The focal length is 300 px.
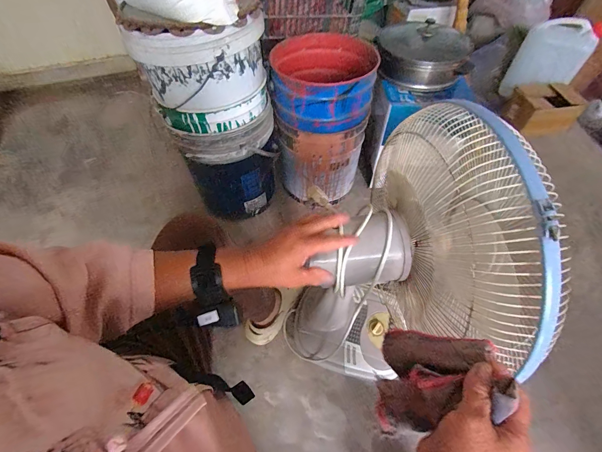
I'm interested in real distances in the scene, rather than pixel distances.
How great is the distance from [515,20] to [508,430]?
180.0 centimetres

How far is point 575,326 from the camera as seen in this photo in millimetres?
792

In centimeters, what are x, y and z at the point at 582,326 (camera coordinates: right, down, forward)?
(74.3, 26.5, 79.3)

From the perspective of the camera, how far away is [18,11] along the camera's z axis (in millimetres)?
1143

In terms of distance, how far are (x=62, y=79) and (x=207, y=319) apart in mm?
1813

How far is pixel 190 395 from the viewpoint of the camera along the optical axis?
0.776 ft

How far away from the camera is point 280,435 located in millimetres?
687

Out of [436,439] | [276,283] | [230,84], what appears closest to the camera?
[436,439]

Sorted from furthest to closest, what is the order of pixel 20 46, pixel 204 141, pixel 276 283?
pixel 20 46, pixel 204 141, pixel 276 283

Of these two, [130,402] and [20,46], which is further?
[20,46]

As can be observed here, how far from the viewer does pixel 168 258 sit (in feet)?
1.197

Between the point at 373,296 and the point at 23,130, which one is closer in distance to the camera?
the point at 373,296

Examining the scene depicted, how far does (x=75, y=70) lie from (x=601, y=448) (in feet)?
7.630

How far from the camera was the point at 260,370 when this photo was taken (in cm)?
76.7

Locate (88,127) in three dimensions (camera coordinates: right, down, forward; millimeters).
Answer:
(-922, -427, 1299)

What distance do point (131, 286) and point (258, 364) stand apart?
53.0 centimetres

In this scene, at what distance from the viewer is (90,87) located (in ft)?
5.198

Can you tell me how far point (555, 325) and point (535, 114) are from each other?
119.3cm

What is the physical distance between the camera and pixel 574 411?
68.9cm

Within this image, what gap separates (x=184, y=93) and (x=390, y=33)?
0.699m

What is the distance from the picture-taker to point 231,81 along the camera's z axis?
2.216ft

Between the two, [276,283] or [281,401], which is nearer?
[276,283]

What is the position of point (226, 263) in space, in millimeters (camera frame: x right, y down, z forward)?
(-89, 44, 359)
